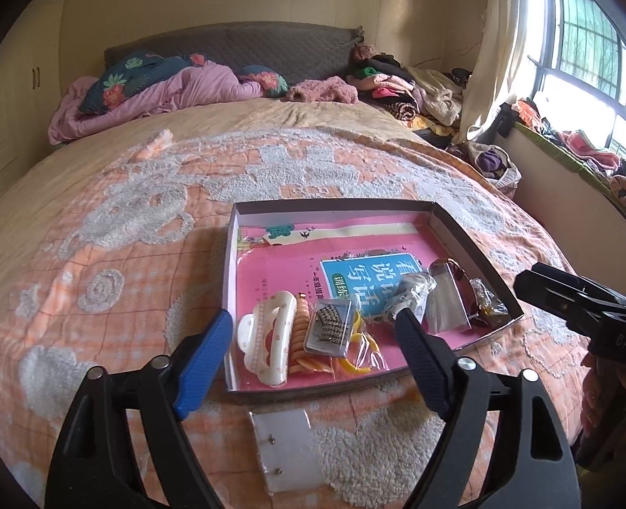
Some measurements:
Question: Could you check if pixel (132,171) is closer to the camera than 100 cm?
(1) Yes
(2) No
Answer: (1) Yes

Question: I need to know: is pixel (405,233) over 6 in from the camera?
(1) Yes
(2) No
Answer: (1) Yes

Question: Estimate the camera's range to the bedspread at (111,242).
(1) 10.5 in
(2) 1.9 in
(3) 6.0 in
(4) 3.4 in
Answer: (1) 10.5 in

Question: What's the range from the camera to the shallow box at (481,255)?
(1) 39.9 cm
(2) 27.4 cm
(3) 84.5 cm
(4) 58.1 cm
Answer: (2) 27.4 cm

